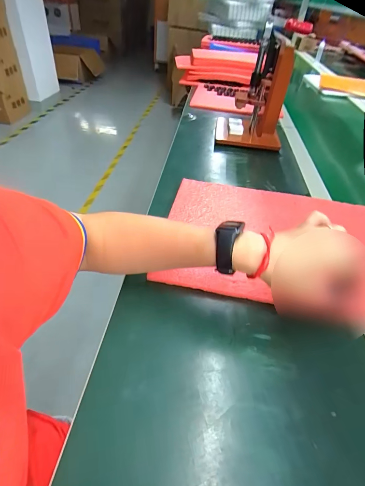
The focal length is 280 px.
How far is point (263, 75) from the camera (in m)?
0.618
